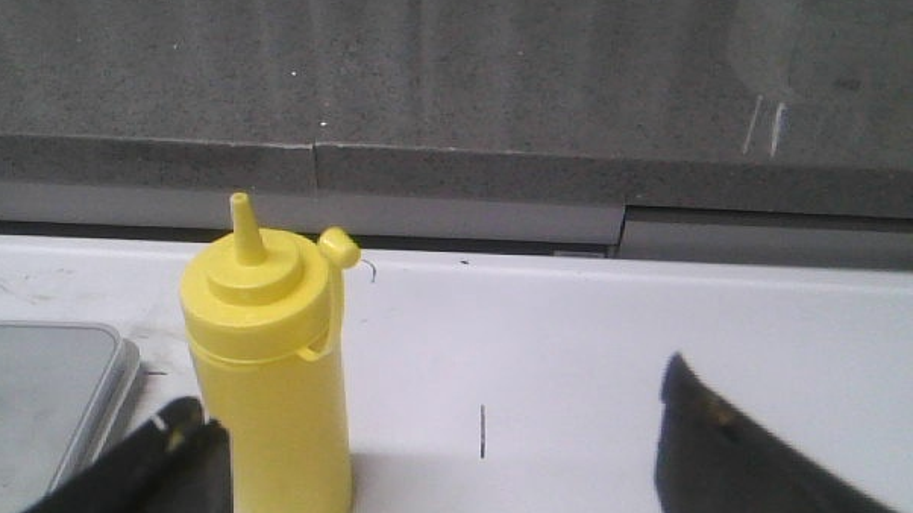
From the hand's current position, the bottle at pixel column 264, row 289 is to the left.
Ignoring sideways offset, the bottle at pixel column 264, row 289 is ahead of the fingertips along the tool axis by 15.9 centimeters.
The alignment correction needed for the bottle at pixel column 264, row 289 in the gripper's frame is 6.4 centimeters left and 4.5 centimeters down.
